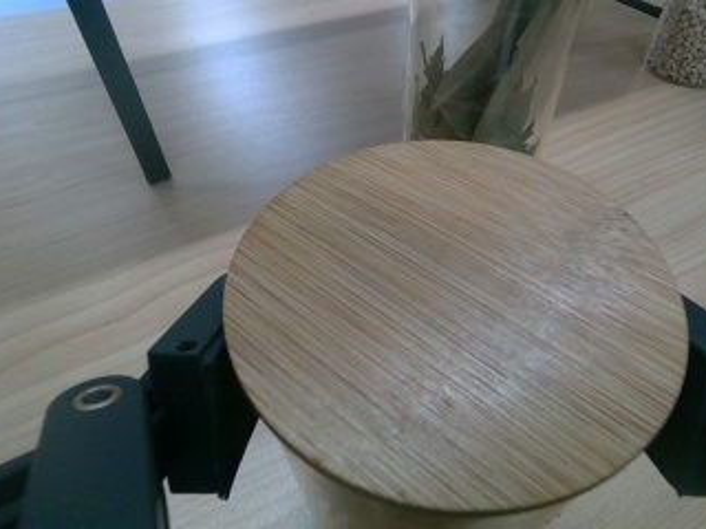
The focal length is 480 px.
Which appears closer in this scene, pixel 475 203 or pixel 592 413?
pixel 592 413

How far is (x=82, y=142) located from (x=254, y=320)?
301mm

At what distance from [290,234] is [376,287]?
0.02 m

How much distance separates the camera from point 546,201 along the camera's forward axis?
7.3 cm

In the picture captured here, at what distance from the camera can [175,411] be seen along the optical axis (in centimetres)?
7.0

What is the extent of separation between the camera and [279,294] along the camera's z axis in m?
0.06

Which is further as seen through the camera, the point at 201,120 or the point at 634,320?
the point at 201,120

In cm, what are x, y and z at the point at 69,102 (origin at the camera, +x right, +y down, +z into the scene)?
(-19.2, -11.0, 34.1)

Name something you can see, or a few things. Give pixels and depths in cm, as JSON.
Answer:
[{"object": "round bamboo lid", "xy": [455, 325], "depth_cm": 6.0}]

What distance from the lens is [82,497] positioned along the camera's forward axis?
0.05m

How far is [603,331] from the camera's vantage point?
58 mm

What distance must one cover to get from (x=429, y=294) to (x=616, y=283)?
26mm

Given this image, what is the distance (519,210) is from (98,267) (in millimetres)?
219

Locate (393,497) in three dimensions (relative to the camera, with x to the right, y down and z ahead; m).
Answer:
(0.004, 0.023, 0.048)

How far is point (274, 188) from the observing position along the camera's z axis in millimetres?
271

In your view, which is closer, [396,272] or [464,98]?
[396,272]

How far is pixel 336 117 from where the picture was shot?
31.8cm

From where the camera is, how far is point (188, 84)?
353 millimetres
